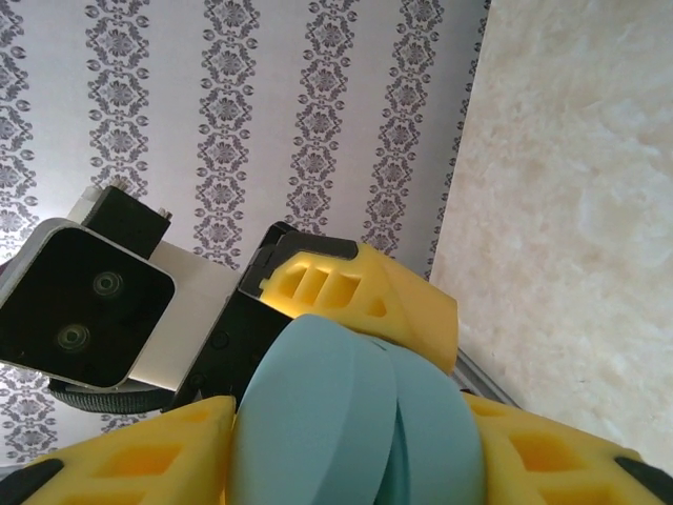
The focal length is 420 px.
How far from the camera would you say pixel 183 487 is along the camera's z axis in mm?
62

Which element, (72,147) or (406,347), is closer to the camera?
(406,347)

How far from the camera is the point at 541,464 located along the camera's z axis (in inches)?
2.84

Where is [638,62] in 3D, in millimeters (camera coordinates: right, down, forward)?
(267, -172, 362)

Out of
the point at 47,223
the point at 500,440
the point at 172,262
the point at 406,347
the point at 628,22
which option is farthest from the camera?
the point at 628,22

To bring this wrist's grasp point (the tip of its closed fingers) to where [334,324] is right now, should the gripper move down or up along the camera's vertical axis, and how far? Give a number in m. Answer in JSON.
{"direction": "up", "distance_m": 0.021}

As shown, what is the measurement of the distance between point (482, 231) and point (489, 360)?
170 mm

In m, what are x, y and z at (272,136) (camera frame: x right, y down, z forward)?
(-0.094, -0.177, 0.606)

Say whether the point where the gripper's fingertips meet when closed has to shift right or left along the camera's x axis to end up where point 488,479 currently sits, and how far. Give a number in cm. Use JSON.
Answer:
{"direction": "right", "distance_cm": 2.3}

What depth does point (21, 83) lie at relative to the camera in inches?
19.68

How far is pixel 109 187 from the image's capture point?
0.133m

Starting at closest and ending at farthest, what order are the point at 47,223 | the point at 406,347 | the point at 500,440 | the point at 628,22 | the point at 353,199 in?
the point at 500,440 < the point at 406,347 < the point at 47,223 < the point at 628,22 < the point at 353,199

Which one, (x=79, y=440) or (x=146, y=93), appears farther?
(x=79, y=440)

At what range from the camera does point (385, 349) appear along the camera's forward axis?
83 mm

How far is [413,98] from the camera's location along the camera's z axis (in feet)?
2.118

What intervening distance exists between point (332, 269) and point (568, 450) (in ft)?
0.224

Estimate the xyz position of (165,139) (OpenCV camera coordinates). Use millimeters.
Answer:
(-236, -162, 567)

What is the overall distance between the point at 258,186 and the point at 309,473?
0.592 m

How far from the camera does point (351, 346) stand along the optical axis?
0.076 metres

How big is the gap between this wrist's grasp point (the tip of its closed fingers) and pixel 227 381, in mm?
68

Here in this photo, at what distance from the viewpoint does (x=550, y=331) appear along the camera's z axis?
44.1cm

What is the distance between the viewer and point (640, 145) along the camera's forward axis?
0.357m

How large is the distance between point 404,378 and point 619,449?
36 mm

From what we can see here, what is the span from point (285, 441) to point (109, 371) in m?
0.089

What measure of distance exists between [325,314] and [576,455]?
0.062 m

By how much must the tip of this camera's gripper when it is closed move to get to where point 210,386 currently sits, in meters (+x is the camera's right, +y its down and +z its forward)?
(-0.045, 0.011, 0.053)
